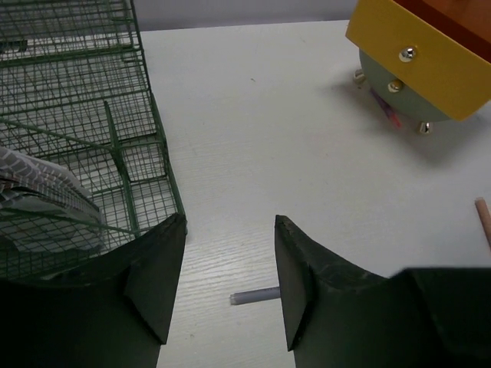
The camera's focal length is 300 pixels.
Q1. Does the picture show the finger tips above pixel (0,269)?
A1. yes

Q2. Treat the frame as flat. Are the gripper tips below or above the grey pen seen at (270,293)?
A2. above

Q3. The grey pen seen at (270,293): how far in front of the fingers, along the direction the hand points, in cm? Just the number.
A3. 5.0

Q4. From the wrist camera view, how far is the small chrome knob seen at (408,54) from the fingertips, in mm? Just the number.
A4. 398

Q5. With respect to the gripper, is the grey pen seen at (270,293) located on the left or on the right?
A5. right

